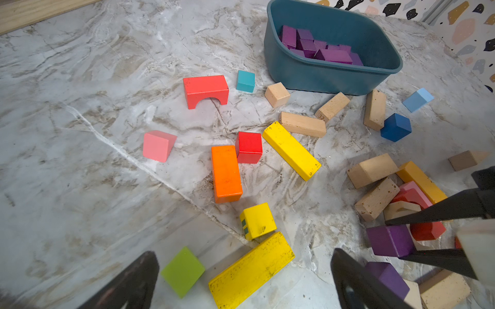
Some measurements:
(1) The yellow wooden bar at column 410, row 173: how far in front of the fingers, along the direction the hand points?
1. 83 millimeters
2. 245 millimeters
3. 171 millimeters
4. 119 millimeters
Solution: 3.
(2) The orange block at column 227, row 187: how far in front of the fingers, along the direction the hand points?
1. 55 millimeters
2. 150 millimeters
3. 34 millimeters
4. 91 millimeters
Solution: 4.
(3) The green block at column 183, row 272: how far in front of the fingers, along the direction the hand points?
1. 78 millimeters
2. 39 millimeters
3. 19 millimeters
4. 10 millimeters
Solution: 2.
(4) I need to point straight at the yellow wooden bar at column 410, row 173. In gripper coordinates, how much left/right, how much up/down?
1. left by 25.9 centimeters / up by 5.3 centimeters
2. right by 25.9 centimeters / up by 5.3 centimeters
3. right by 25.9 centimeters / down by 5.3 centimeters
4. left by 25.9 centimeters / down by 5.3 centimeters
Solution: 3.
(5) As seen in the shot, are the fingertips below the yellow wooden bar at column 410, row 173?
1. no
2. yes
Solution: 2.
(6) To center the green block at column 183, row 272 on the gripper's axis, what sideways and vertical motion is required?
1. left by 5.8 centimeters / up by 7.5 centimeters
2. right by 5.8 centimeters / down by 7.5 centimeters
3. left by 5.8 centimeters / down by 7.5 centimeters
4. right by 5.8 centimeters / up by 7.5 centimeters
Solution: 3.
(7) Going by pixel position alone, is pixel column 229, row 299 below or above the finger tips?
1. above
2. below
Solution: 2.
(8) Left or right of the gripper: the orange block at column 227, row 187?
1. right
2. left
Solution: 2.
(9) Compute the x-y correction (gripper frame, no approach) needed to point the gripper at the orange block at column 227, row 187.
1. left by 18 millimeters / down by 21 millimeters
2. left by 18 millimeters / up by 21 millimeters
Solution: 1.
